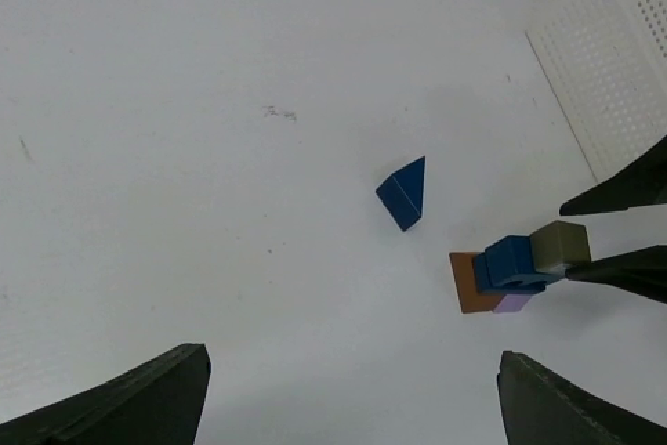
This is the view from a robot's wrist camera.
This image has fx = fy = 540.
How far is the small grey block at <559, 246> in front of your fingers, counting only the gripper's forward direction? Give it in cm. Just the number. 18.5
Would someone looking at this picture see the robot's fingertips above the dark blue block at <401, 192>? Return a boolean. False
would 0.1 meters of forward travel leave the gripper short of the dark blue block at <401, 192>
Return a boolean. True
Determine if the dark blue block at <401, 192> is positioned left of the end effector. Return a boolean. False
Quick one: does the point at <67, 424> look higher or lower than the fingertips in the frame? Lower
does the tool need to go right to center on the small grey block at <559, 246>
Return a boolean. True
